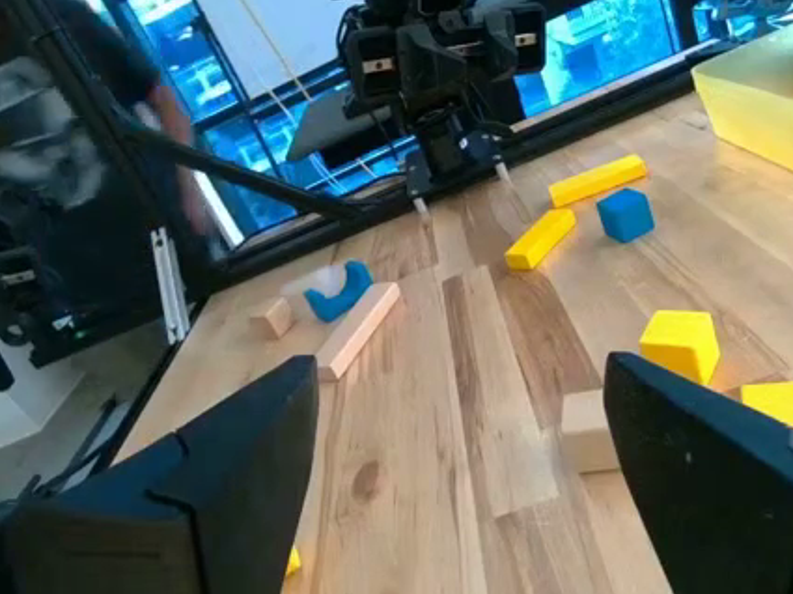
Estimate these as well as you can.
Would shoving the blue block seen at [626, 213] rightward bring it closer to the middle of the picture?
no
Would at least one of these be false in the camera view: 'the blue block seen at [626, 213] is left of the gripper', 'the gripper is right of the blue block seen at [626, 213]'?
yes
If the image centre were the origin and the x-axis pointed right, would the plain tan block seen at [588, 443]'s x value be negative or positive?
positive
Would you disagree or agree that, from the camera's view, the plain tan block seen at [588, 443] is not on the gripper's right?
disagree
